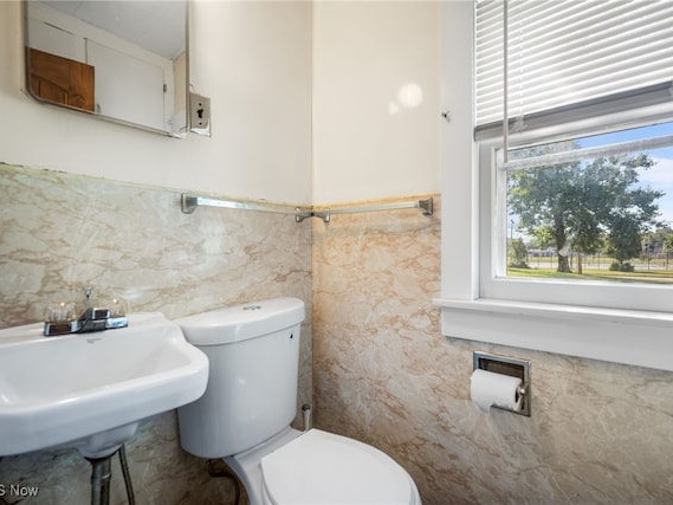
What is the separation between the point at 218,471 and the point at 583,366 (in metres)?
1.17

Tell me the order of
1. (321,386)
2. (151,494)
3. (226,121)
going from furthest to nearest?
(321,386), (226,121), (151,494)

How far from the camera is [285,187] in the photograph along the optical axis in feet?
4.54

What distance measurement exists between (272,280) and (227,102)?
0.67 m

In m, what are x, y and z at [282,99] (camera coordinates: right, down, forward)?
(-0.22, -0.63, 1.38)

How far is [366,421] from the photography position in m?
1.30

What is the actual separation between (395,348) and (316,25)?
1.42m

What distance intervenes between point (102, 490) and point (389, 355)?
0.87 metres

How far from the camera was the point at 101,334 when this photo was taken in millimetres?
816

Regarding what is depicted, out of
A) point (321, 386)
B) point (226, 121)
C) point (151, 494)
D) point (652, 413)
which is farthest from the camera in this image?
point (321, 386)

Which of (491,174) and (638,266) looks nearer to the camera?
(638,266)

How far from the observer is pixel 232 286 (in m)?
1.21

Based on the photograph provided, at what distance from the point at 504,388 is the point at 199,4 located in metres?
1.51

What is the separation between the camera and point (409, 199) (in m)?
1.18

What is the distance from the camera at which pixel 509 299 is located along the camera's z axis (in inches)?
40.2

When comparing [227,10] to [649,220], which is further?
[227,10]

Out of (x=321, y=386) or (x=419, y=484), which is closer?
(x=419, y=484)

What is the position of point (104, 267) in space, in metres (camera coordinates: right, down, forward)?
(-0.62, 0.04, 0.92)

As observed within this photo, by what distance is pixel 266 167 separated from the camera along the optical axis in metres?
1.32

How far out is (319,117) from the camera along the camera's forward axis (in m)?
1.47

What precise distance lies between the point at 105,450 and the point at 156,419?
272mm

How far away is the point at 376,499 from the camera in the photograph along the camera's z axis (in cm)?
75

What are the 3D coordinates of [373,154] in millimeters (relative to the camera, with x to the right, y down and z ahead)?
(145, -381, 1289)
